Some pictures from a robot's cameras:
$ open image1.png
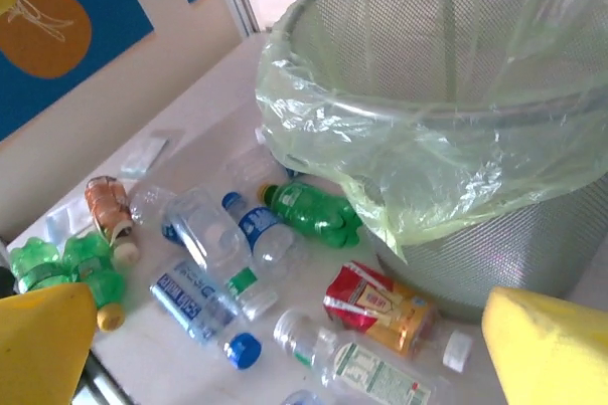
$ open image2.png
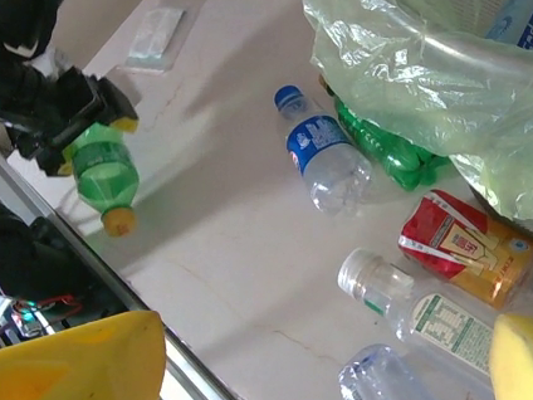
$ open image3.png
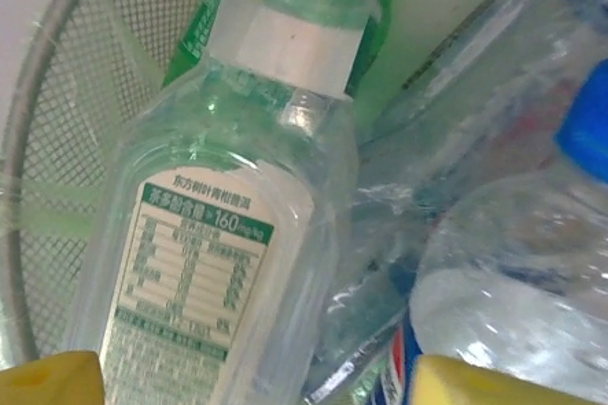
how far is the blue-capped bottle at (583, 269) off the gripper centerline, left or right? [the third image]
Just about 0.067 m right.

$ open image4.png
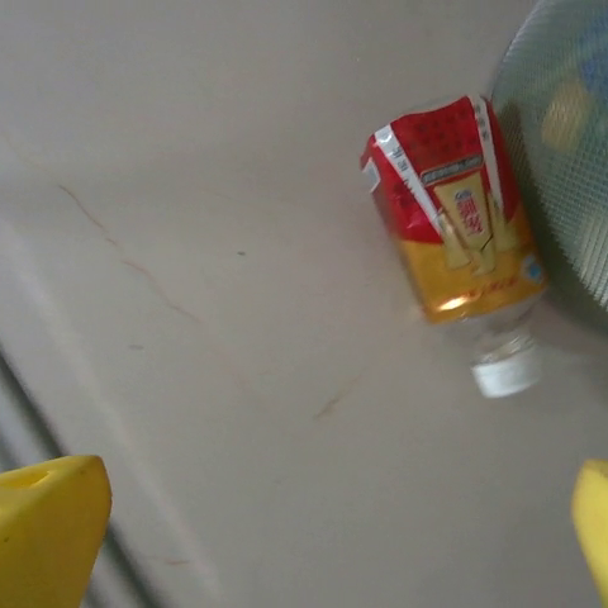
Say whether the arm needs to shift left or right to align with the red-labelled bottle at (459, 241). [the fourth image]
Looks like right.

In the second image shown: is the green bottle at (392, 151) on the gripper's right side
Yes

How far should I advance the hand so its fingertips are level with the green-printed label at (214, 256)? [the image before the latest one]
Approx. 0.027 m.

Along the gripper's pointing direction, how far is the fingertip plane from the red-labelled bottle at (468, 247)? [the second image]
Close to 0.226 m.

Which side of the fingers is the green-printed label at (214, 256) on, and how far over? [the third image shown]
Maybe 0.009 m left.

